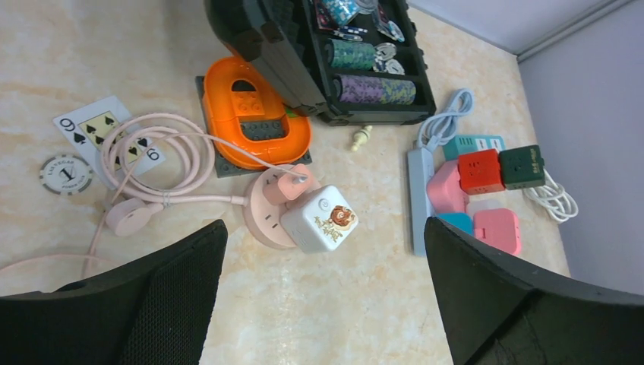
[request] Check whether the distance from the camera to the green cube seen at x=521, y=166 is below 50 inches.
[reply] yes
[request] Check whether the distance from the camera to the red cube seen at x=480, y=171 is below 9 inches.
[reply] no
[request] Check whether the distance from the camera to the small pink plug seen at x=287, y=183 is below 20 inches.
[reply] yes
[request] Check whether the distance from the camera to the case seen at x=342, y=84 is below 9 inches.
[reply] no
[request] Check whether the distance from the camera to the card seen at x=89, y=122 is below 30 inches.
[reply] yes
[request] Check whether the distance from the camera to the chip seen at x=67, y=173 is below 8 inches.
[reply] no
